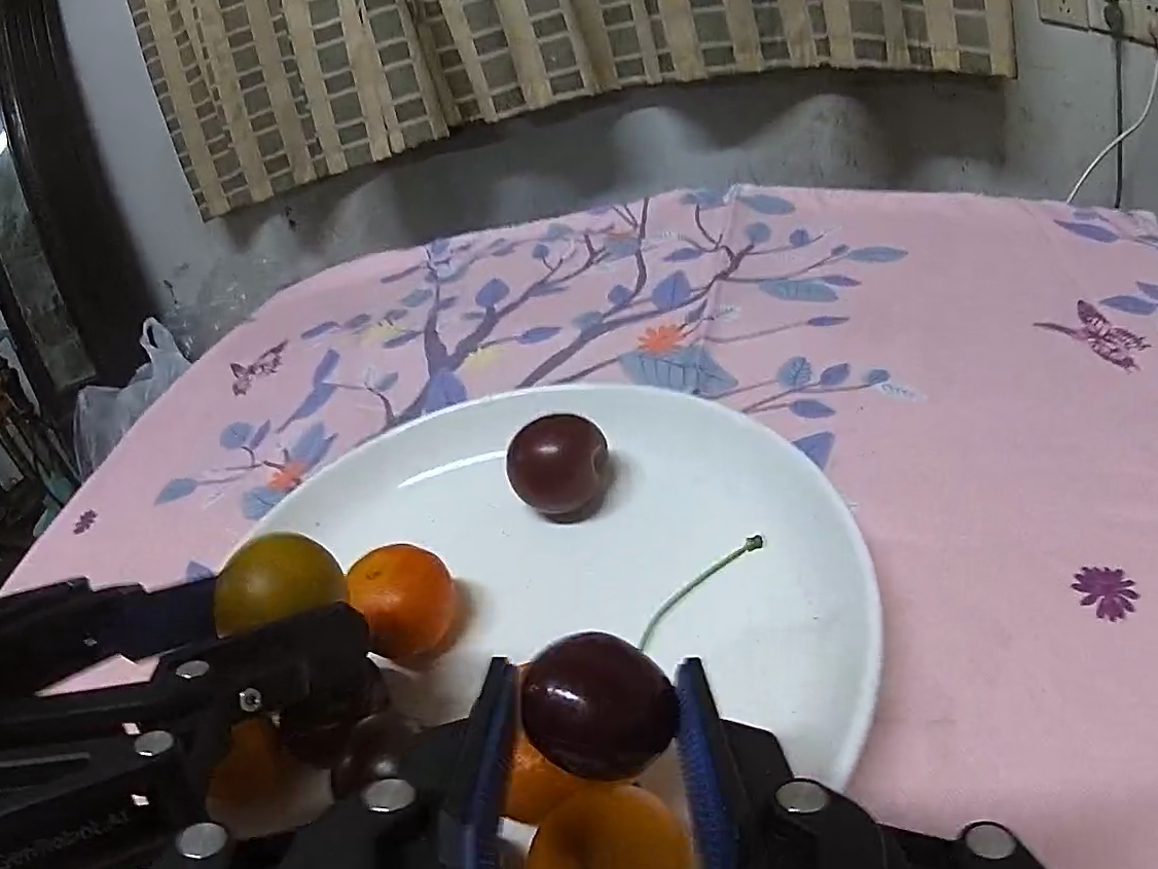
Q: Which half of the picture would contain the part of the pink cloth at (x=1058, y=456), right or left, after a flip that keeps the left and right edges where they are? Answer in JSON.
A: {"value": "right"}
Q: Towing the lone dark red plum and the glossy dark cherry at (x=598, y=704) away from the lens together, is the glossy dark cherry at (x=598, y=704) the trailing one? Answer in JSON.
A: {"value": "yes"}
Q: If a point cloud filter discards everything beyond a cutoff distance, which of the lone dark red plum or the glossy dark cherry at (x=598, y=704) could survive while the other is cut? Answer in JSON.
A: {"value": "the glossy dark cherry"}
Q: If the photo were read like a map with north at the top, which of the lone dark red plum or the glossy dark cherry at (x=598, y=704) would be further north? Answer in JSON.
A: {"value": "the lone dark red plum"}
